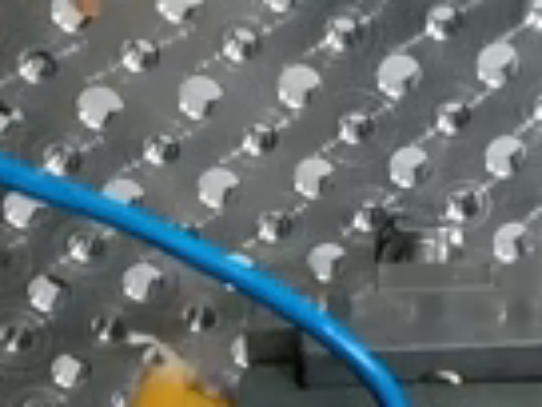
How far off is the surface at [185, 297] from whoever took this picture in mm? Number only. -> 264
How far off is the surface at [292, 193] from whoever took this picture in mm? Number only. -> 252
How far off is the surface at [149, 145] from whoever took this picture in mm? Number only. -> 249
How far off is the surface at [109, 337] from whoever took this picture in mm? Number only. -> 271
